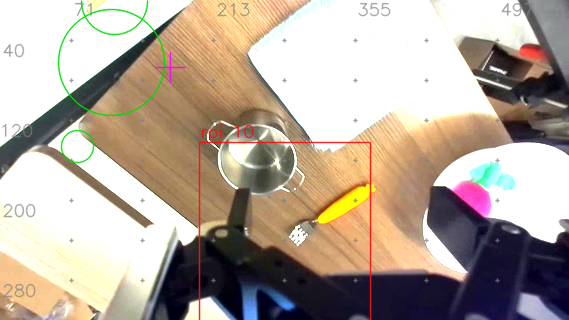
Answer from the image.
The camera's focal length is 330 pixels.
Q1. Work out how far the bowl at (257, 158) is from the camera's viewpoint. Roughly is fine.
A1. The camera is 446 millimeters from the bowl at (257, 158).

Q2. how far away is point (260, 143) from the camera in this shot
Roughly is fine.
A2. 443 millimeters.

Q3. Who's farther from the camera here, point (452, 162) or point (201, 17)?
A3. Point (452, 162) is the farther one.

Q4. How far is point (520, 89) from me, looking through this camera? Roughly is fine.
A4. Around 467 millimeters.

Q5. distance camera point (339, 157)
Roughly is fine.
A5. Close to 467 millimeters.

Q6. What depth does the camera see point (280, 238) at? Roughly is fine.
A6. It's about 529 millimeters away.

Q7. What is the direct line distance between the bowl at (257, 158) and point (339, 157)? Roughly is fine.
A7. It comes to 117 millimeters.

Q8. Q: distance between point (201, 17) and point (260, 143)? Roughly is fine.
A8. Best guess: 168 millimeters.

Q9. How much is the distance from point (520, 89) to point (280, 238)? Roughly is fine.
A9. Approximately 417 millimeters.

